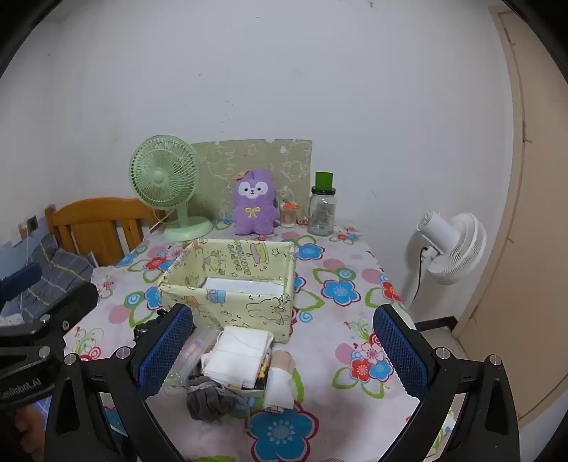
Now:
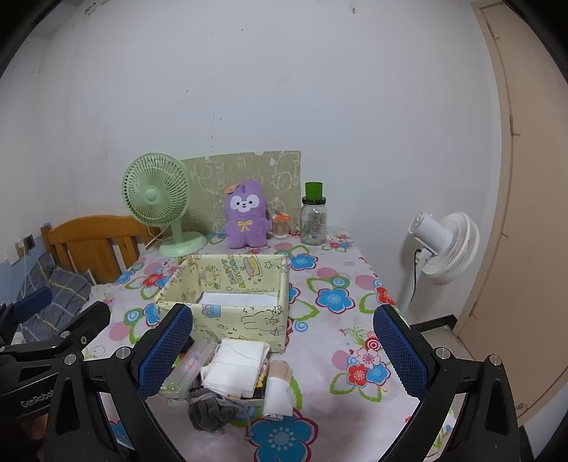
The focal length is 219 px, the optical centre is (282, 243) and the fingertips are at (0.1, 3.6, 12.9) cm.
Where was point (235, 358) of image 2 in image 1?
[238, 347]
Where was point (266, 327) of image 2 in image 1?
[271, 316]
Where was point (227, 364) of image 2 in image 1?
[228, 352]
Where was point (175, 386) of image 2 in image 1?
[174, 373]
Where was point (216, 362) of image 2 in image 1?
[218, 350]
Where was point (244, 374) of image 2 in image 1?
[246, 363]
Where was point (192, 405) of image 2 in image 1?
[190, 394]
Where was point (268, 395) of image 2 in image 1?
[269, 387]
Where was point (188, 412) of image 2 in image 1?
[186, 401]
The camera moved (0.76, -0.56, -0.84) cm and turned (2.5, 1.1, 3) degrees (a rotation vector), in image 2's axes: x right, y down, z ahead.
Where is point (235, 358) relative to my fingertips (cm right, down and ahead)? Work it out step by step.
In image 1: (238, 347)
Lens distortion: too large to triangulate
Depth by eye: about 25.5 cm
Right of the camera: about -6.1 cm
Down from the camera: about 15.2 cm
From the fingertips = (right, down, depth) - fingertips = (-6.1, 15.2, 25.5) - (0.1, 3.6, 12.9) = (-6.2, 11.6, 12.6) cm
Is that point where the fingertips would close? no
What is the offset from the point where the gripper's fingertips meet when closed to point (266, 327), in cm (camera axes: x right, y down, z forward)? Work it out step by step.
In image 1: (271, 316)
Lens distortion: small
Corrected for the turn = (271, 316) rotated by (-2.5, -1.1, -3) degrees = (271, 327)
Parallax in x = 271 - 266 = 5 px, too small to triangulate
Depth by eye: about 28.7 cm
Right of the camera: about -2.2 cm
Down from the camera: about 11.7 cm
From the fingertips = (right, down, depth) - fingertips = (-2.2, 11.7, 28.7) - (0.1, 3.6, 12.9) = (-2.3, 8.1, 15.8) cm
Is that point where the fingertips would close? no
